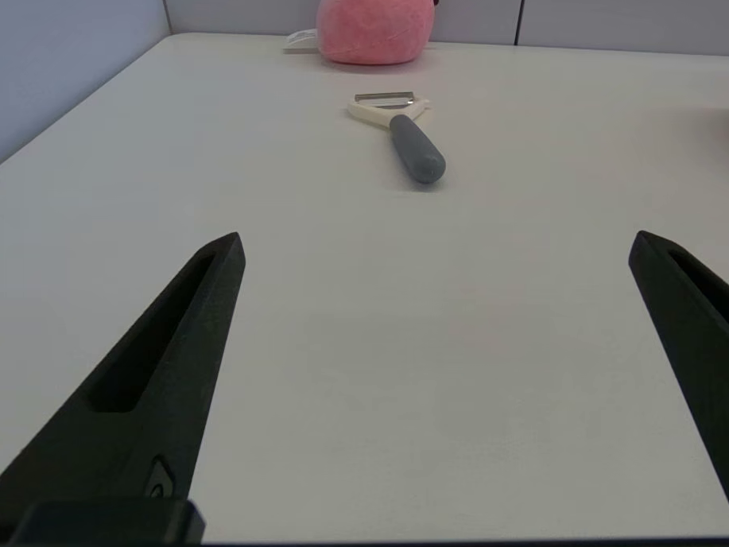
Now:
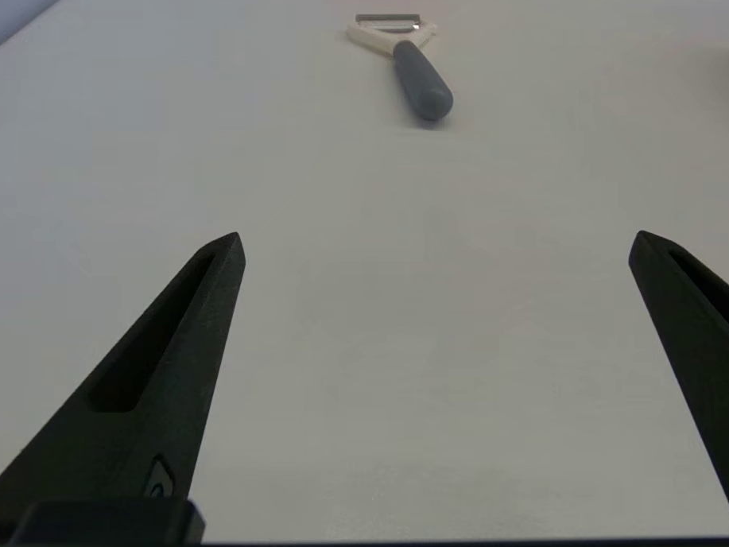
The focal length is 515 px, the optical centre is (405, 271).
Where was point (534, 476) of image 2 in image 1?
[536, 507]
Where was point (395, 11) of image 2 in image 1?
[391, 90]
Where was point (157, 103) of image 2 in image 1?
[174, 179]
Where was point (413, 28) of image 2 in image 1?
[408, 103]
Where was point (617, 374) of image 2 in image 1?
[612, 408]
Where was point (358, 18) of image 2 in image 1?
[357, 98]
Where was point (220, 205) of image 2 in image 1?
hidden
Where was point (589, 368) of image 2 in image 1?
[585, 403]
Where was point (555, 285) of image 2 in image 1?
[548, 326]
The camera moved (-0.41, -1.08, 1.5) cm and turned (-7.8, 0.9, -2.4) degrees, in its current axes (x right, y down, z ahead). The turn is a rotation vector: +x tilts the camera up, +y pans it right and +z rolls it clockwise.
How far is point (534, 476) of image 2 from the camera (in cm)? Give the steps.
In image 1: (536, 507)
Lens distortion: small
Without the rotation = (536, 507) rotated by (7.8, -0.9, 2.4) degrees = (513, 431)
Parallax in y = 431 − 476 = -45 px
Pixels from centre = 431 − 271 = 160 px
Depth = (focal length × move down − pixels from centre × move ahead) ÷ parallax = (515 × (-1.08) − 160 × 1.5) ÷ (-45) = (-556.2 − 240) ÷ (-45) = -796.2 ÷ (-45) = 17.7 cm
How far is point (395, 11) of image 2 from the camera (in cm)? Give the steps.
In image 1: (391, 90)
Lens distortion: small
Without the rotation = (391, 90) rotated by (7.8, -0.9, 2.4) degrees = (391, 6)
Parallax in y = 6 − 11 = -5 px, too small to triangulate
Estimated depth ≈ 43.6 cm
